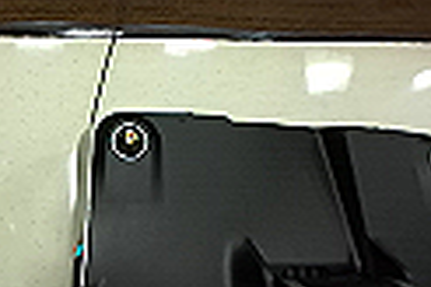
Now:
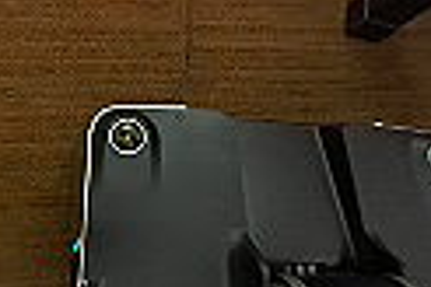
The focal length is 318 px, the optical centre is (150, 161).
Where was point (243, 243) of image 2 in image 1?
[246, 248]
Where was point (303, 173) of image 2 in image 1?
[305, 177]
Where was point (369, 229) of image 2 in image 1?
[372, 234]
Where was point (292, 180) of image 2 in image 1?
[294, 184]
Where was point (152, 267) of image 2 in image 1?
[154, 273]
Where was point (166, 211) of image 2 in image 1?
[168, 217]
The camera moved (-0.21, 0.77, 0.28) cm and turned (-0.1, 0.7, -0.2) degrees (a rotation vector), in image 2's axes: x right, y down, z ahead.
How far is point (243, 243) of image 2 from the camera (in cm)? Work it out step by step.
In image 1: (246, 248)
Lens distortion: small
With the camera's turn undone = (246, 248) rotated by (0.1, -0.7, 0.2) degrees = (241, 247)
Parallax in y = 247 - 243 = 4 px, too small to triangulate
Estimated depth ≈ 44.3 cm
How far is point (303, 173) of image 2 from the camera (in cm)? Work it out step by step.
In image 1: (305, 177)
Lens distortion: small
With the camera's turn undone = (305, 177) rotated by (0.1, -0.7, 0.2) degrees = (300, 177)
Parallax in y = 177 - 173 = 4 px, too small to triangulate
Estimated depth ≈ 54.0 cm
